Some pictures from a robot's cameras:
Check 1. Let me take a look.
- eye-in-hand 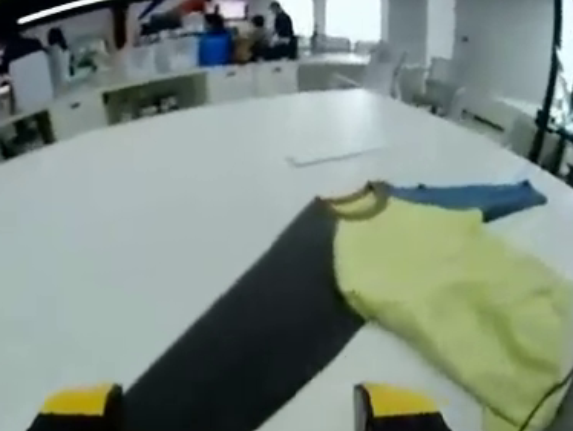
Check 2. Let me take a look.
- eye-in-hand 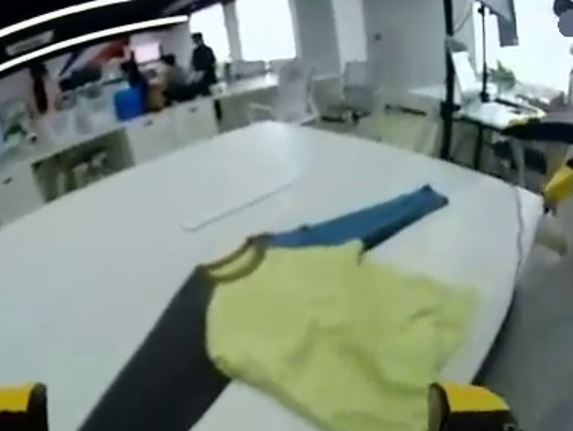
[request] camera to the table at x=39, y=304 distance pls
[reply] 0.462 metres
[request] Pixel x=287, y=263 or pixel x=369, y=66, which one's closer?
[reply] Pixel x=287, y=263
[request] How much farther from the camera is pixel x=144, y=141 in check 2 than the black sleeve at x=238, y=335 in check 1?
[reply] 2.023 metres
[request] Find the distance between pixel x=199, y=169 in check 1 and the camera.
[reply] 0.607 metres
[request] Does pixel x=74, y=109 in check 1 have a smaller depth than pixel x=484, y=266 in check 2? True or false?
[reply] False
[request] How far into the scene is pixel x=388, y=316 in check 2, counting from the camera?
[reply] 0.410 metres
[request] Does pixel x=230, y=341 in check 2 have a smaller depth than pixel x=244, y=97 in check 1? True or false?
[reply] True
